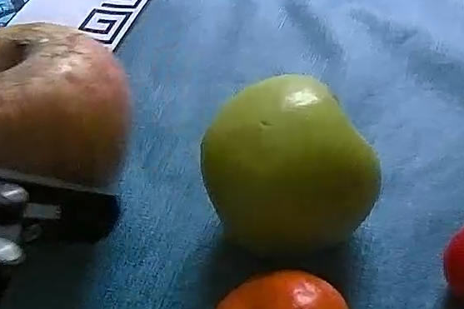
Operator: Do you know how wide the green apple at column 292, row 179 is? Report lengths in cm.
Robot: 4.7
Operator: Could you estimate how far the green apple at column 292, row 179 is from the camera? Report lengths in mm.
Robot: 169
